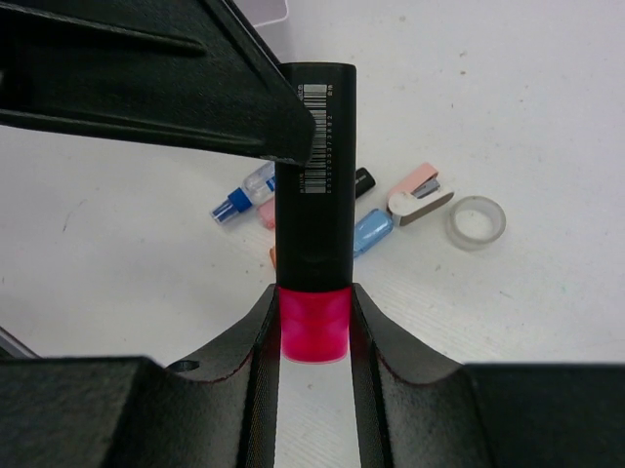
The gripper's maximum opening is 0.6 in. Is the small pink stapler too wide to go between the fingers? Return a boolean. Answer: True
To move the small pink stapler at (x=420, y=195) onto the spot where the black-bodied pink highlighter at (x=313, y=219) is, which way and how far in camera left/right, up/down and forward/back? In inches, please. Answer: left: 3.8 / down: 1.4 / back: 9.7
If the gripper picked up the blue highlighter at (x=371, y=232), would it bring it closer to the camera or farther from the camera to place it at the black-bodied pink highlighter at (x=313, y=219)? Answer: closer
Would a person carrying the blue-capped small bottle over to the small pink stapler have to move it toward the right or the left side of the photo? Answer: right
